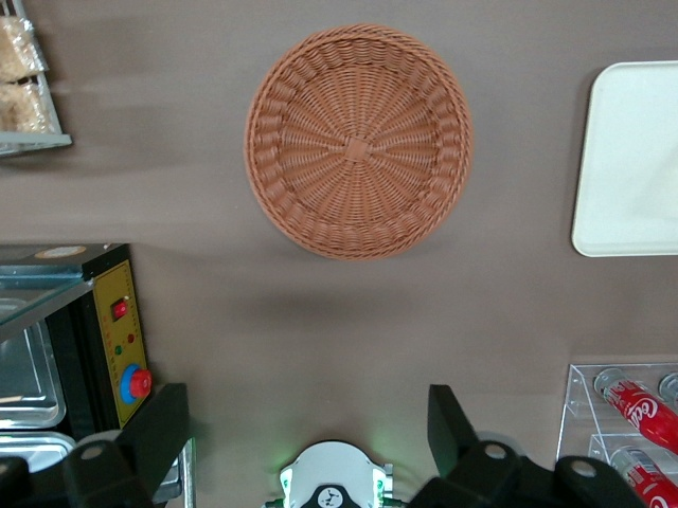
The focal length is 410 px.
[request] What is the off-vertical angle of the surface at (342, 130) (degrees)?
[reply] About 89°.
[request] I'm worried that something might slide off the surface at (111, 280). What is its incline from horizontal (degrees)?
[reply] About 89°.
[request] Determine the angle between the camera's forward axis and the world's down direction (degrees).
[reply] About 16°.
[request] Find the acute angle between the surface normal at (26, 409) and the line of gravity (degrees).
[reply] About 28°.
